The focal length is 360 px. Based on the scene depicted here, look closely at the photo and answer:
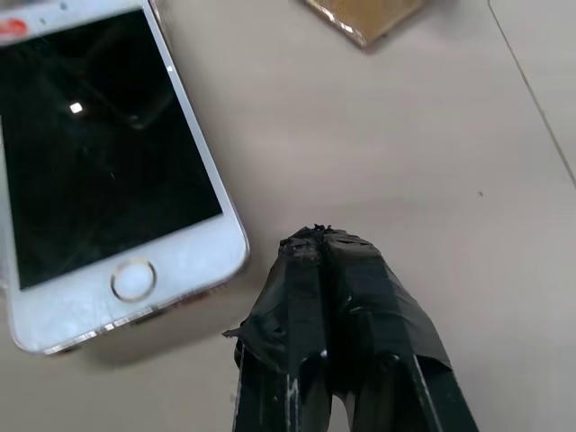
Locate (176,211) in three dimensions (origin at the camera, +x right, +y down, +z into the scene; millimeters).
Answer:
(-30, -1, 99)

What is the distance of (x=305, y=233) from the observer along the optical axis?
0.089 metres

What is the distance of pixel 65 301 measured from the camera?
8.8 centimetres

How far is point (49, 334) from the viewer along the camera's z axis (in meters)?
0.085

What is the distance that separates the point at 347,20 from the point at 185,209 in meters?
0.104

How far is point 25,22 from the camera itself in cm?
11.7

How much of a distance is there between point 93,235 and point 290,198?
2.30 inches

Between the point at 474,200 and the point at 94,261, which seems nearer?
the point at 94,261

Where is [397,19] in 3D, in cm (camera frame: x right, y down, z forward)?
(4.8, -8.4, 15.0)

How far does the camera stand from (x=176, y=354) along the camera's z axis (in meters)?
0.099

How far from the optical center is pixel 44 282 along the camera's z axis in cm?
8.9

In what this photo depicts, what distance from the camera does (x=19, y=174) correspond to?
0.326 ft

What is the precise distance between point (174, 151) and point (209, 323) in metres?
0.052

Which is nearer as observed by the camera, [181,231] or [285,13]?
[181,231]

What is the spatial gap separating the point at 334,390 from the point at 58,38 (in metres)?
0.134

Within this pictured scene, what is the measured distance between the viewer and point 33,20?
118mm

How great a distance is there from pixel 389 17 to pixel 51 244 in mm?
149

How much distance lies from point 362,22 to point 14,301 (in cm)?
15.1

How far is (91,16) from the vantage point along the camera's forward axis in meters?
0.120

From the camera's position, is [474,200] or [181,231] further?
[474,200]

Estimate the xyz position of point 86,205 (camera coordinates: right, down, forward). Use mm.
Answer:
(-55, -3, 98)
